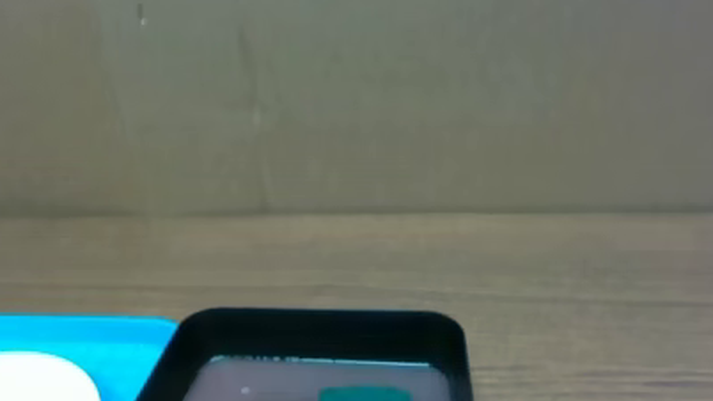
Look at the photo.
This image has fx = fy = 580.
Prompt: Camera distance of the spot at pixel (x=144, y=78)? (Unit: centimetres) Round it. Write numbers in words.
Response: sixty centimetres

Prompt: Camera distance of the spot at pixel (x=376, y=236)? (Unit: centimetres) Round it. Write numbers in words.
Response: fifty-nine centimetres

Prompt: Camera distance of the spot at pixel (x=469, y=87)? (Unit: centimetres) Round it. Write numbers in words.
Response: fifty-seven centimetres

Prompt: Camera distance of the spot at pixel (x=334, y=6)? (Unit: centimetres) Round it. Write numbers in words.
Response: fifty-five centimetres

